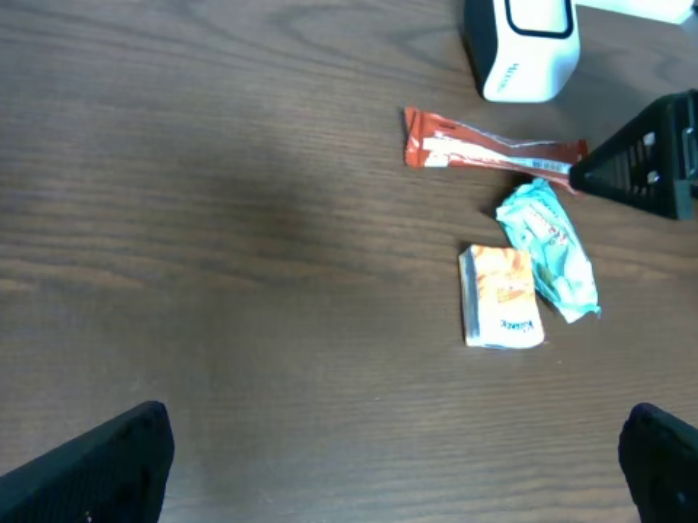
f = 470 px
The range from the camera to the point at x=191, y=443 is 11 inches.
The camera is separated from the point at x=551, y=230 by 14 inches.
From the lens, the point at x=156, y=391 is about 12 inches away.
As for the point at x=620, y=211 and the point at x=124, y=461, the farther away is the point at x=620, y=211.
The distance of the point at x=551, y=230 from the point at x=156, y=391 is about 12 inches.
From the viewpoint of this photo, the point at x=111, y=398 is 11 inches away.
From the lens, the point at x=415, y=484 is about 12 inches away.
